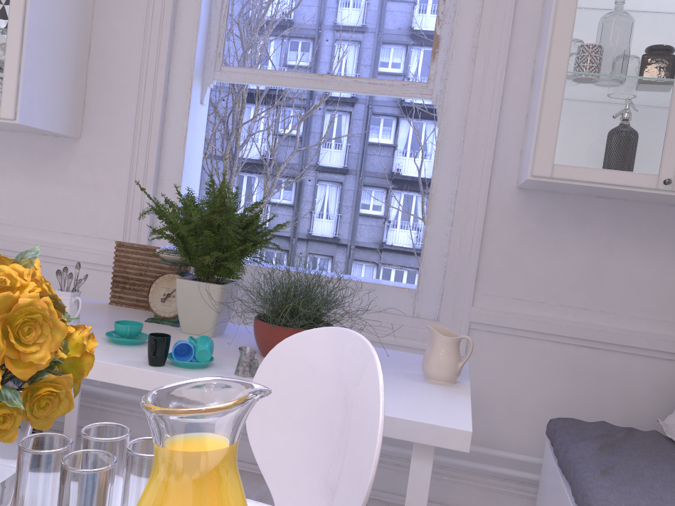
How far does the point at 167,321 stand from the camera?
82.6 inches

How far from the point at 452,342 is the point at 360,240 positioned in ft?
13.4

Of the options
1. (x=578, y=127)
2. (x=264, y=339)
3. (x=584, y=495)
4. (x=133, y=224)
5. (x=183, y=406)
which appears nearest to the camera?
(x=183, y=406)

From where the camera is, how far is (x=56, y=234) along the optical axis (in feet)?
8.86

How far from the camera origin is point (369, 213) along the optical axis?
581 cm

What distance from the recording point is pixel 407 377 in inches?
70.8

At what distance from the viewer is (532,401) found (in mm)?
2344

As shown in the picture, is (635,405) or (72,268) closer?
(635,405)

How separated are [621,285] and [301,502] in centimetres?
156

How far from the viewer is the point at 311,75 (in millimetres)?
2606

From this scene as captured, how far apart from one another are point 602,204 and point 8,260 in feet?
6.78

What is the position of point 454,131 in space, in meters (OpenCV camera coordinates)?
(0.45, -0.46, 2.40)

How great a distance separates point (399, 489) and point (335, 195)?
3.74 meters

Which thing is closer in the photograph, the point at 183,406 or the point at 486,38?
the point at 183,406

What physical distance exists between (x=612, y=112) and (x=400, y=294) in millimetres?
997

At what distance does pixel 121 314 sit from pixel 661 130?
5.96 feet

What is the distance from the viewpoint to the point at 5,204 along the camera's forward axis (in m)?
2.75

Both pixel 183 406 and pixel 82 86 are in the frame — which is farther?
pixel 82 86

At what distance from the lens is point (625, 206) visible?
226 cm

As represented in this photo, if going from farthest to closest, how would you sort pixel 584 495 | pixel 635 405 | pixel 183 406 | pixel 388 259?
pixel 388 259, pixel 635 405, pixel 584 495, pixel 183 406

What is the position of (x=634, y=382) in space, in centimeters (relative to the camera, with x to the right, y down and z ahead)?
(107, 47, 227)

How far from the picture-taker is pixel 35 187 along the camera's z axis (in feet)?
8.91

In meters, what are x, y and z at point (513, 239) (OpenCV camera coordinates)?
(0.65, -0.05, 2.34)
